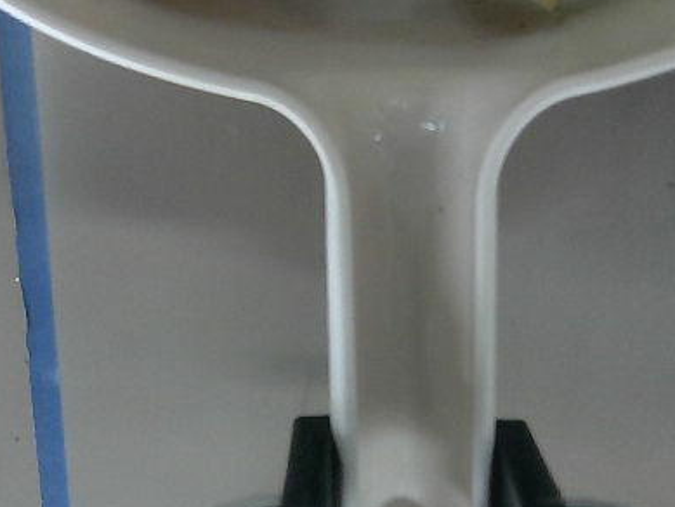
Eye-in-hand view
Input: Which of these two is further from the camera: the point at 13,368, the point at 425,219?
A) the point at 13,368
B) the point at 425,219
Output: A
Input: How much distance separates the camera from the point at 23,113?
A) 0.441 m
B) 0.224 m
Output: B
Input: I need the actual distance from the point at 13,368 to the point at 23,113, not the on-screen one.
A) 0.081 m
B) 0.024 m
C) 0.013 m
D) 0.044 m
Output: A
Input: Report the depth value at the point at 302,325.
A) 0.479 m
B) 0.970 m
C) 0.236 m
Output: C
Input: From this vantage point, how far off is the point at 576,79?
A) 0.139 m
B) 0.249 m
C) 0.446 m
Output: A
Input: Need the farther of the point at 538,276 and the point at 434,407 from the camera.
A) the point at 434,407
B) the point at 538,276
Output: B
Input: What's the as-the-crow-flies distance from the point at 302,325 to the point at 576,79?
A) 0.212 m
B) 0.069 m
C) 0.121 m
Output: C
